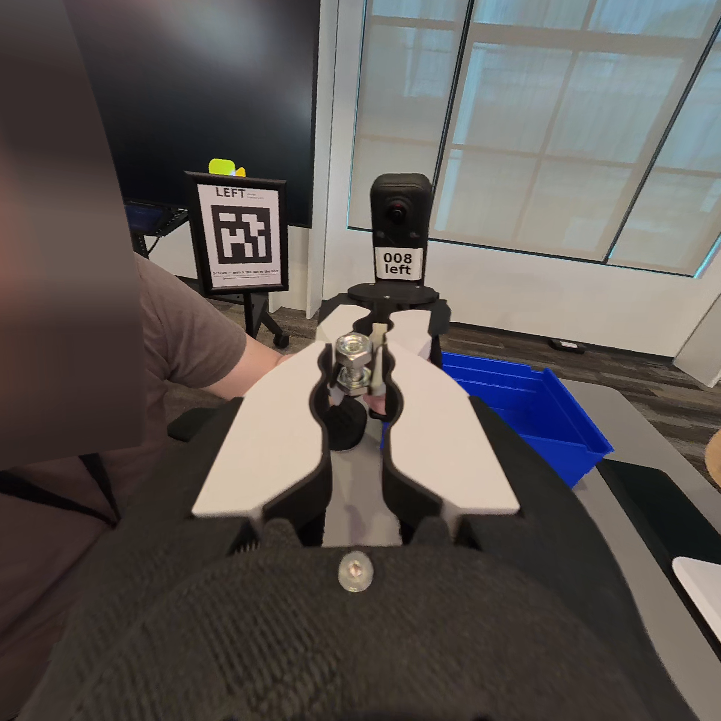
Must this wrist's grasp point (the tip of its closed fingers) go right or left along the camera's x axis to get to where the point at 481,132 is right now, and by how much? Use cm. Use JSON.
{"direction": "right", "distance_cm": 94.2}

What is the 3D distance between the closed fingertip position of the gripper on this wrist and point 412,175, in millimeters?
151

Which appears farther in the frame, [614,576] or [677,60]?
[677,60]

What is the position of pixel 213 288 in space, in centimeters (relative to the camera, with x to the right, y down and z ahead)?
(-43.0, -21.0, 88.6)

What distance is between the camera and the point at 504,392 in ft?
1.94

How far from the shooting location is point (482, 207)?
256.2 centimetres

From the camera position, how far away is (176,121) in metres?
1.28

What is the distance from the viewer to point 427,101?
7.568 feet

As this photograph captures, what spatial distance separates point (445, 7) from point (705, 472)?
326.3 cm

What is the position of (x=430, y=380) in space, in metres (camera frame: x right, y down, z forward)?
(0.024, 0.007, 0.102)

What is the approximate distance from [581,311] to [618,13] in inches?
78.20

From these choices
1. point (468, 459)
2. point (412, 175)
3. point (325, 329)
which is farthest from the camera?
point (412, 175)

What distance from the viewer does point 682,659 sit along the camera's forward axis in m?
0.29

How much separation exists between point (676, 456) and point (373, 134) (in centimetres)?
281.4

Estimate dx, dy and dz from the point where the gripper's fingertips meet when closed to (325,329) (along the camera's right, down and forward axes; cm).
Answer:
(-2.0, -1.3, 4.1)

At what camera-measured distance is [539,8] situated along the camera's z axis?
6.543ft

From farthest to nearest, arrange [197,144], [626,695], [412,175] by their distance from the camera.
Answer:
[197,144] → [412,175] → [626,695]

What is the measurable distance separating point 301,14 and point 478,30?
1.81 m

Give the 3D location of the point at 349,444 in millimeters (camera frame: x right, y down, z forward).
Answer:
(-17, 130, 470)

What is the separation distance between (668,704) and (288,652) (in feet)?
0.17

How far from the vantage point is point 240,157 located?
4.267 feet

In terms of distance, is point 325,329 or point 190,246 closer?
point 325,329

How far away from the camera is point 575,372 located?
2.42 metres

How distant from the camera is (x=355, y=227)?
2.79 metres

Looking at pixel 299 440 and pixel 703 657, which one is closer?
pixel 299 440

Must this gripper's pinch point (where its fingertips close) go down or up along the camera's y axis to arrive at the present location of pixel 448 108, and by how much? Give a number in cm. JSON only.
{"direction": "up", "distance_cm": 191.4}

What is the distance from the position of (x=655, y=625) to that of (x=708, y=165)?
3.38 m
